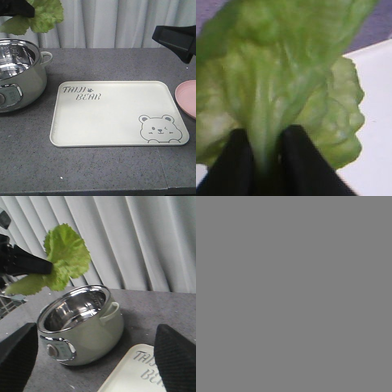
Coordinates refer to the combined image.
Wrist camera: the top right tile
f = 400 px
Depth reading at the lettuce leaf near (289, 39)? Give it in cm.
11.0 centimeters
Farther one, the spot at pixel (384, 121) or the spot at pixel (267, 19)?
The spot at pixel (384, 121)
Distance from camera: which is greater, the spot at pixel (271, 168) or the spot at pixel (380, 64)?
The spot at pixel (380, 64)
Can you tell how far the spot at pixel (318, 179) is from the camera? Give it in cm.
8.9 centimeters
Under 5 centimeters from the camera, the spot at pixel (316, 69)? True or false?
False
